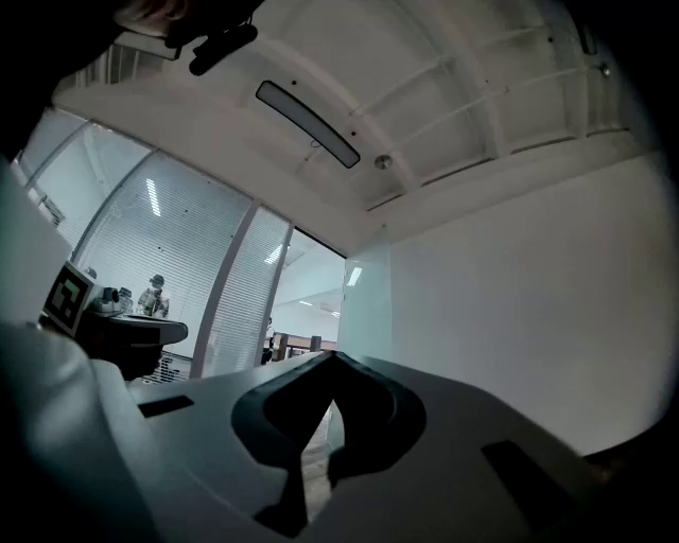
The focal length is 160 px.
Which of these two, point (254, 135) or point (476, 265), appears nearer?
point (476, 265)

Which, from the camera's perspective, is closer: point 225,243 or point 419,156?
point 225,243

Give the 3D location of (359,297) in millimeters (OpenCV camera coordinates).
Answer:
(234, 262, 1696)

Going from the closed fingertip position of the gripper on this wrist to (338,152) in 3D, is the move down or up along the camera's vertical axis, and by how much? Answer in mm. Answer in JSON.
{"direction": "up", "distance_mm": 1266}

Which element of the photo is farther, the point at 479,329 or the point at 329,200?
the point at 329,200

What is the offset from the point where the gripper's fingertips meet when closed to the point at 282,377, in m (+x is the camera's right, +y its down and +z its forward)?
(-0.022, 0.002, -0.033)

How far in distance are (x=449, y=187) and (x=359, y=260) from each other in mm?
1738

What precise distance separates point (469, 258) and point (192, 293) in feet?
7.860

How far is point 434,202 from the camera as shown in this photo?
197.8 cm

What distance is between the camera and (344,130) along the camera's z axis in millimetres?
1808

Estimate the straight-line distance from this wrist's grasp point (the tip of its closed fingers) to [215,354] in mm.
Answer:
1330

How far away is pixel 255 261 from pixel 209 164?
1.097m

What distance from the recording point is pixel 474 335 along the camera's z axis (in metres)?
1.065

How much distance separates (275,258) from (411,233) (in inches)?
68.13

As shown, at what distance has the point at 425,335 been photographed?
139.7 centimetres

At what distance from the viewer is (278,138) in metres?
1.816

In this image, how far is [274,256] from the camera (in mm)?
1494

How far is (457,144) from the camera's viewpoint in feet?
5.170

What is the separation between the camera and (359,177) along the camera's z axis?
2.504m

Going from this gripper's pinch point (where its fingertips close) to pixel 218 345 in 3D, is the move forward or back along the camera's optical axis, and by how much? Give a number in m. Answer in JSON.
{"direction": "forward", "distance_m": 0.858}

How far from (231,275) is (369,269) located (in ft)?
4.216

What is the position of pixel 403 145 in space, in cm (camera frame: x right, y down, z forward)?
(95.0, -182.9, 183.7)

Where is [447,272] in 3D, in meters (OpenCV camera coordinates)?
(1.121, -0.012, 1.446)

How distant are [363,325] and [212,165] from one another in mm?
2183

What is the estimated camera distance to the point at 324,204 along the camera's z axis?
218.3cm

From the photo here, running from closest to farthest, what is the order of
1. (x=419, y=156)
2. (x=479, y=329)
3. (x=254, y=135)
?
(x=479, y=329) < (x=254, y=135) < (x=419, y=156)

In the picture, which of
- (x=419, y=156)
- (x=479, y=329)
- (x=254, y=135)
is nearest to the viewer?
(x=479, y=329)
